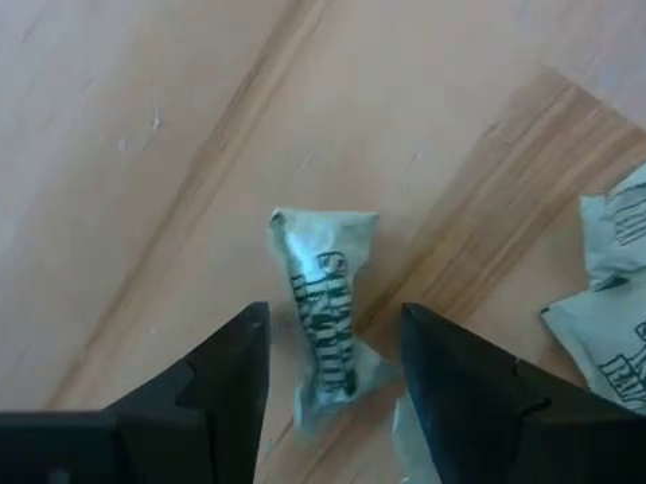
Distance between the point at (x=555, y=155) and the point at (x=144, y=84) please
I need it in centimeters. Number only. 10.1
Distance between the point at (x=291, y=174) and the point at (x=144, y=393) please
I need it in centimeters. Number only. 6.2
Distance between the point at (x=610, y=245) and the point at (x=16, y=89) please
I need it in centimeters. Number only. 15.0
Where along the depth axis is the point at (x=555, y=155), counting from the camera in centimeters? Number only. 10.8
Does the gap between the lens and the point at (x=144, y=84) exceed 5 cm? Yes
